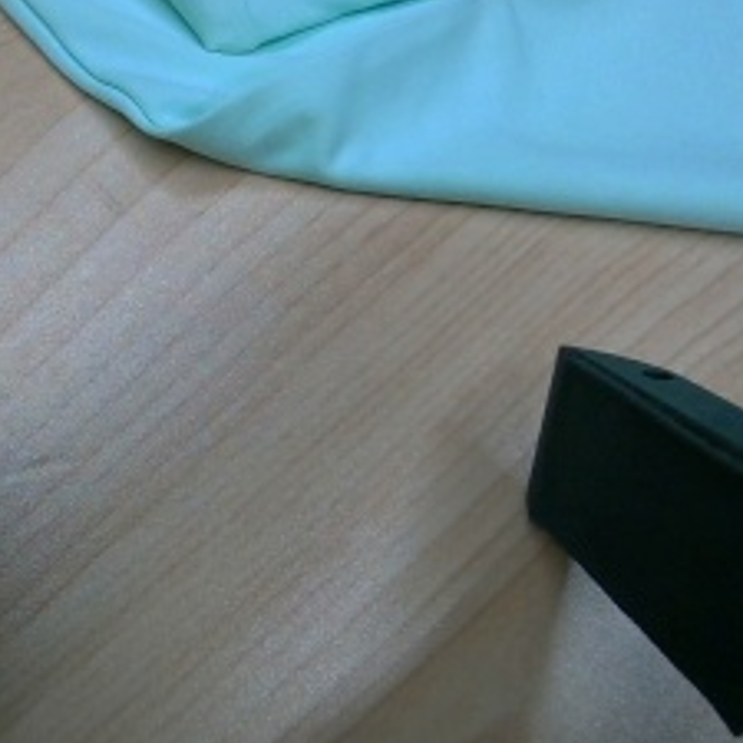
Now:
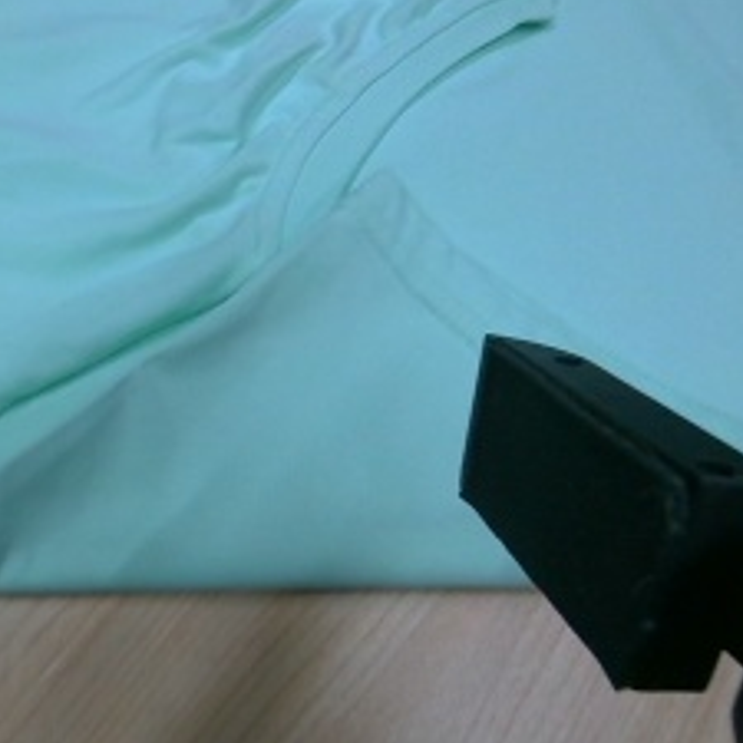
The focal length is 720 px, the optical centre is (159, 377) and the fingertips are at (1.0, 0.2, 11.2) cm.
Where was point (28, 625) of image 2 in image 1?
[363, 222]
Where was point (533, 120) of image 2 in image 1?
out of view
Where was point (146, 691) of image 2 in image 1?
[504, 300]
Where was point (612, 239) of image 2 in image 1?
out of view
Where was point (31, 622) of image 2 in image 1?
[367, 219]
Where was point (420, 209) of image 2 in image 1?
out of view
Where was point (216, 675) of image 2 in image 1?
[585, 296]
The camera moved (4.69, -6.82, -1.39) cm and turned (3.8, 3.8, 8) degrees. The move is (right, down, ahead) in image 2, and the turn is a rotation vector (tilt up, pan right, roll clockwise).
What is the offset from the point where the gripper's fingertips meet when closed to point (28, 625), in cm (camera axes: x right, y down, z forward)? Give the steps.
Match in image 1: (363, 222)
Lens distortion: small
Corrected for the turn = (363, 222) rotated by (-3.8, -3.8, -8) degrees = (291, 250)
Parallax in y = 250 - 625 = -375 px
Pixels from centre = 250 - 377 = -127 px
Depth = (focal length * move down - pixels from centre * move ahead) / parallax = (720 * (-6.82) - (-127) * (-1.39)) / (-375) = (-4910.4 - 176.53) / (-375) = -5086.93 / (-375) = 13.6 cm
Right of the camera = (x - centre x) * depth / focal length = (28 - 159) * 13.6 / 720 = -2.5 cm
Down from the camera = (y - centre y) * depth / focal length = (625 - 377) * 13.6 / 720 = 4.7 cm
Offset = (right, down, depth) - fingertips = (-2.5, 4.7, 13.6) - (1.0, 0.2, 11.2) = (-3.5, 4.5, 2.4) cm
Is that point where the fingertips would close? no
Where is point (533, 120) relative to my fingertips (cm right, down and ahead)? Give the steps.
Match in image 1: out of view, so can't triangulate
Depth by eye ≈ 19.9 cm
Right of the camera ≈ 10.5 cm
Down from the camera ≈ -7.2 cm
Offset = (right, down, depth) - fingertips = (10.5, -7.2, 19.9) - (1.0, 0.2, 11.2) = (9.5, -7.4, 8.7) cm
Is that point where the fingertips would close? no
